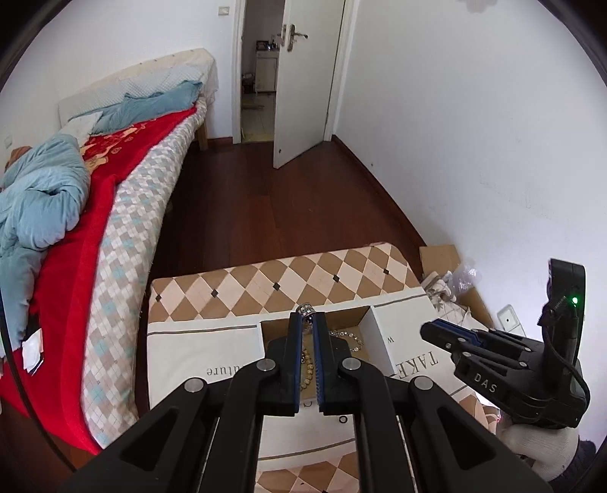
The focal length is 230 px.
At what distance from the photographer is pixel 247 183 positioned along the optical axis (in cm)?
145.6

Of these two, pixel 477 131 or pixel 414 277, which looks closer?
pixel 414 277

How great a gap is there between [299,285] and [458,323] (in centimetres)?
65.3

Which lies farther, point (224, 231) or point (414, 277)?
point (224, 231)

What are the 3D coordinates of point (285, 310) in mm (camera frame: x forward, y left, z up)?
(412, 36, -96)

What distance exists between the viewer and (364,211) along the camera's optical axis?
1388 mm

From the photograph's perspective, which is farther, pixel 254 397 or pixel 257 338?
pixel 257 338

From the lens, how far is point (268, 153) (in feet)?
5.855

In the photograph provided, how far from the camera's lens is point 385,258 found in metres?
0.522

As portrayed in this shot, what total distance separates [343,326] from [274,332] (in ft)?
0.398

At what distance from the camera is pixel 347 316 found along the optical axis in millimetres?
364

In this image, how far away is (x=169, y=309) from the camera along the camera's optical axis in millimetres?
379

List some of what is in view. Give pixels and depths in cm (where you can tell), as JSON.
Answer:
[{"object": "open door", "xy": [304, 83], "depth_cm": 131.9}, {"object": "crystal bracelet", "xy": [349, 335]}, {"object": "open cardboard box", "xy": [379, 343], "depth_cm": 32.6}, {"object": "silver chain necklace", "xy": [305, 310]}]

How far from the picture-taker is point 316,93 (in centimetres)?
151.6

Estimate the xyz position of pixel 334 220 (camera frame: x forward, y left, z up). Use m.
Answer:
(1.296, -0.167, 0.204)

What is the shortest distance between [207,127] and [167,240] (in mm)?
1223

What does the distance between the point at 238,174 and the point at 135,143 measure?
2.649 ft

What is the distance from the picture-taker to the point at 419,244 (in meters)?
1.180
